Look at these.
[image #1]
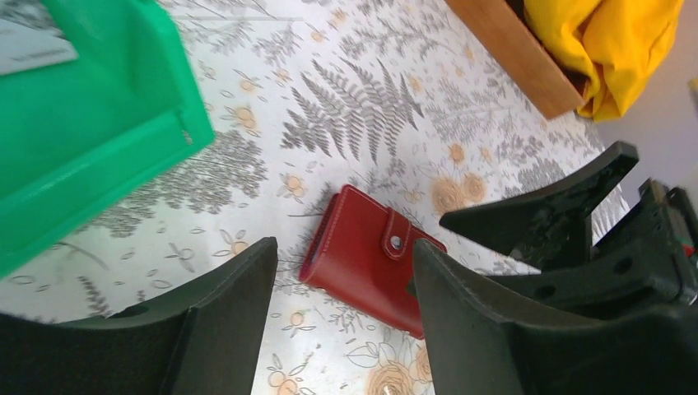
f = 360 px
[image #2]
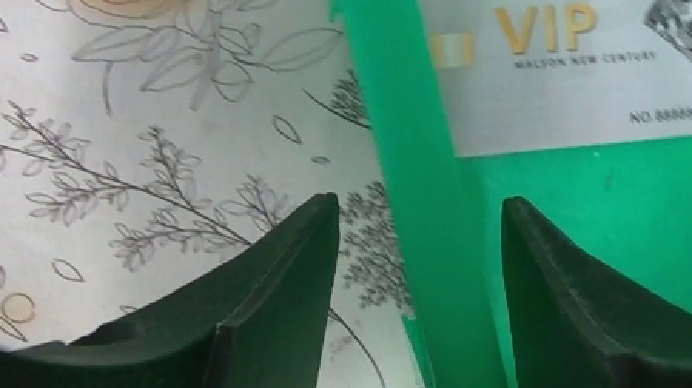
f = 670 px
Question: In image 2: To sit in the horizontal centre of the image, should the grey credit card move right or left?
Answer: left

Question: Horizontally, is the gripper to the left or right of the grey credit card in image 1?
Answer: right

